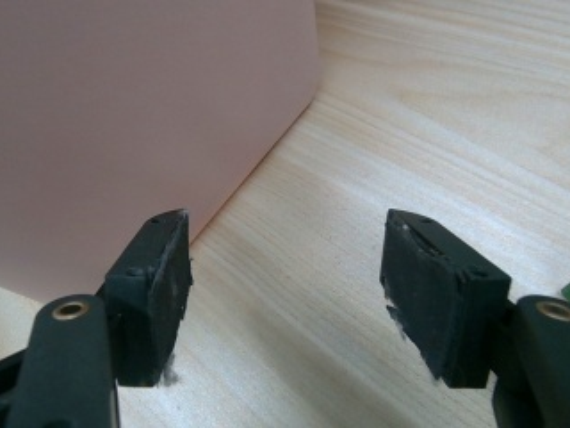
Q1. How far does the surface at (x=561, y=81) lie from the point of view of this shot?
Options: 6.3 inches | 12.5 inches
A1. 6.3 inches

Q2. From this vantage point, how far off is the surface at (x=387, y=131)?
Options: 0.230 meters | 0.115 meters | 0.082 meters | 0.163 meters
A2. 0.163 meters

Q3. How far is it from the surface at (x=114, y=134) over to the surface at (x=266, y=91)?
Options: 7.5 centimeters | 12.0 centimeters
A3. 7.5 centimeters

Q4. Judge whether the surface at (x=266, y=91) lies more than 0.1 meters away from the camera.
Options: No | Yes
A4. Yes

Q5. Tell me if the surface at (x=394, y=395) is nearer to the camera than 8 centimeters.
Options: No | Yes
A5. No

